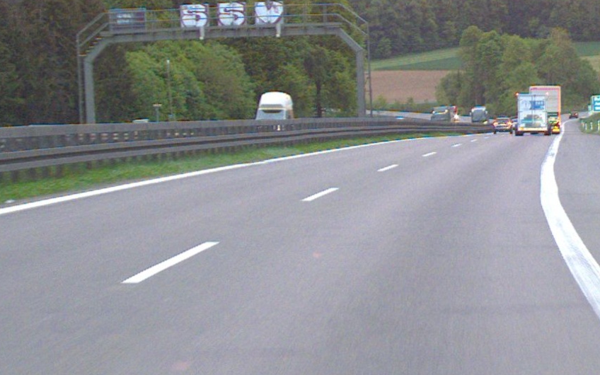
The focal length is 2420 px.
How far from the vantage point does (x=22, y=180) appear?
41.2m

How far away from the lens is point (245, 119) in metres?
66.9

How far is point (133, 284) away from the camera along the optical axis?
2079 cm

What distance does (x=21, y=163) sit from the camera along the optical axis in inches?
1550

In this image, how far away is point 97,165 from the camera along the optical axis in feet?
157

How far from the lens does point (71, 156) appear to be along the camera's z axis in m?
43.6
